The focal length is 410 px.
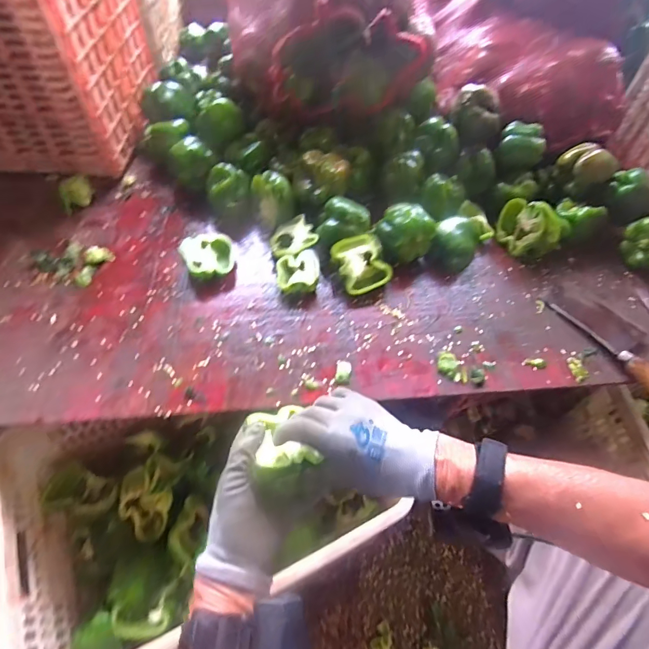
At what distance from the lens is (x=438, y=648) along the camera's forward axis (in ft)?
2.302

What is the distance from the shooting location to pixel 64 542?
651 millimetres

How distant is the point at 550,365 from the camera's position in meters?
0.631

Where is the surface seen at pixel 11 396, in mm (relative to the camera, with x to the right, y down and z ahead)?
(-409, 94, 540)

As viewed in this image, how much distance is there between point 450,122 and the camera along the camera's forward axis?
790 millimetres

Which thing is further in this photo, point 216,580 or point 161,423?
point 161,423

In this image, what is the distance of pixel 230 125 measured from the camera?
0.814 metres

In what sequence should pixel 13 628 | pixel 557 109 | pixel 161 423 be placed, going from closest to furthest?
pixel 13 628 < pixel 161 423 < pixel 557 109

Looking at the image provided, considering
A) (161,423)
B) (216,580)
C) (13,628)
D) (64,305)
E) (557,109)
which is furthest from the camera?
(557,109)

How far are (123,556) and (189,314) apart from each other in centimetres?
38.0

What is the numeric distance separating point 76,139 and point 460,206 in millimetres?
729

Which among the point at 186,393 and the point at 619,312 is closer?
the point at 186,393

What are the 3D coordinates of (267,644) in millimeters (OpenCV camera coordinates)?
(-40, 224, 289)

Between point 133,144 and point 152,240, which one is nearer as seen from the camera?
point 152,240

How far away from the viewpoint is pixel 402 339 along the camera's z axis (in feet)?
2.104

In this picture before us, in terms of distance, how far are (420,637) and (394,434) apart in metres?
0.558

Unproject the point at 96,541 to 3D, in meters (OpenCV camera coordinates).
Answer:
(-0.363, 0.346, 0.658)

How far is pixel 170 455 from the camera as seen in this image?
68.7 cm

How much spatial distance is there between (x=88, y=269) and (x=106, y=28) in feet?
1.542

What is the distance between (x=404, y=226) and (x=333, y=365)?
0.872 ft

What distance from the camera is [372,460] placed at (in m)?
0.353

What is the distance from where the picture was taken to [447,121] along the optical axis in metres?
0.800

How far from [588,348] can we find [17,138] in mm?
1073
